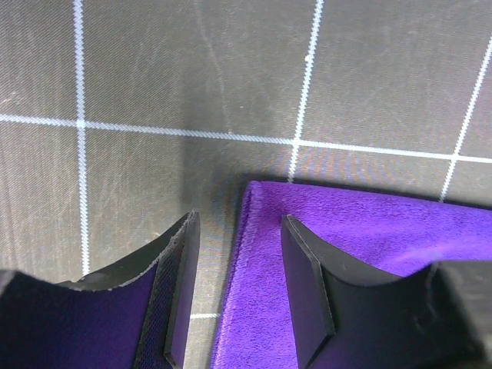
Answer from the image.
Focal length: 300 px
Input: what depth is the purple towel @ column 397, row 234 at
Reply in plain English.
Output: Its depth is about 181 mm.
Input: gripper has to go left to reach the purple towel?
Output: no
